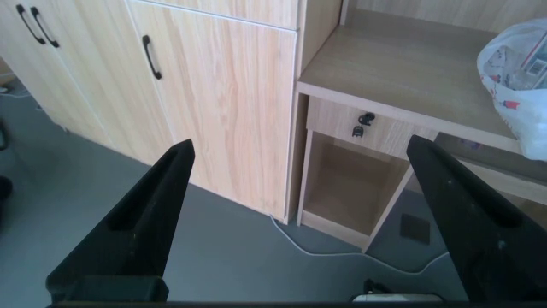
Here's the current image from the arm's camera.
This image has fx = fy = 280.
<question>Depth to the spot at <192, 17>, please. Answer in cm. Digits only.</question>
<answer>58.5</answer>
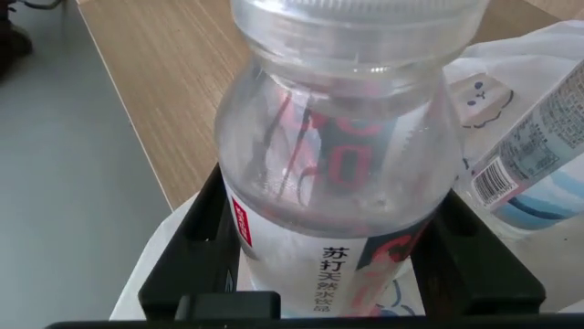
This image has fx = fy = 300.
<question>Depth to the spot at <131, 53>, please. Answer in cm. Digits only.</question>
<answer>29.7</answer>
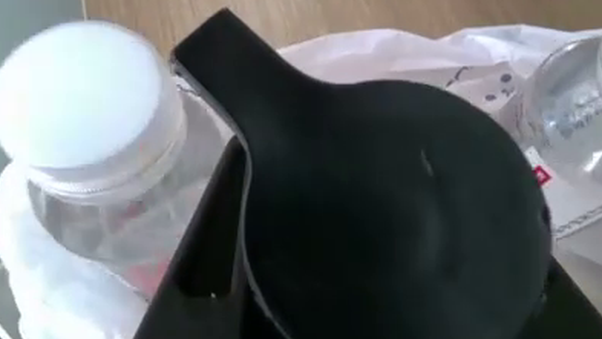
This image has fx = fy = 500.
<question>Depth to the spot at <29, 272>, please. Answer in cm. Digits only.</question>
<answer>17.9</answer>
